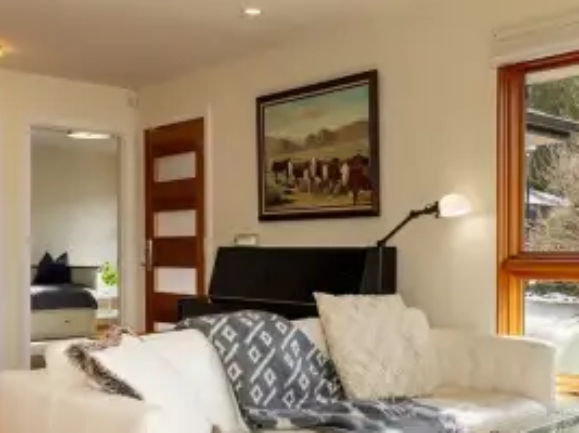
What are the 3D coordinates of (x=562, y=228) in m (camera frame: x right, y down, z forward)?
(1.35, 0.06, 3.66)

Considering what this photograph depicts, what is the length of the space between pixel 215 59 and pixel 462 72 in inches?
86.1

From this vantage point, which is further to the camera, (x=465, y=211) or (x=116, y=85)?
(x=116, y=85)

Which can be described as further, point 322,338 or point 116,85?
point 116,85

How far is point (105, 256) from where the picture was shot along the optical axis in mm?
9950

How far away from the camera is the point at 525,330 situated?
12.4 feet

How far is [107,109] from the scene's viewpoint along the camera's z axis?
665 cm

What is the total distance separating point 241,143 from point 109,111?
1.63 metres

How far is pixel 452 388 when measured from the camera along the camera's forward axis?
11.6ft

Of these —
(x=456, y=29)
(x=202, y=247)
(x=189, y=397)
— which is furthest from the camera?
(x=202, y=247)

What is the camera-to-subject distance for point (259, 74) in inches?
212

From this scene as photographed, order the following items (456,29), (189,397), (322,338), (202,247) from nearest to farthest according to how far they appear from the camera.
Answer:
1. (189,397)
2. (322,338)
3. (456,29)
4. (202,247)

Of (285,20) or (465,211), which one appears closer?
(465,211)

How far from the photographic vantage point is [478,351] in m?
3.53

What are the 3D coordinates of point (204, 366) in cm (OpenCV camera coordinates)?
(-30, 55, 282)

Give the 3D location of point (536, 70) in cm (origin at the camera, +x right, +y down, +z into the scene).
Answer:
(124, -74, 378)

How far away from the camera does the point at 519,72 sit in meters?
3.82

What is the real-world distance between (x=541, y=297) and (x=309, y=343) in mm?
1289

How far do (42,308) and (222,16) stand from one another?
4.32 meters

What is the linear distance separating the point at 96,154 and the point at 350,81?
582 cm

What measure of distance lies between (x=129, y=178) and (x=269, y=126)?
6.28ft

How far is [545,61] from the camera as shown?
3709 millimetres

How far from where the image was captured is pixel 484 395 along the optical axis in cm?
334
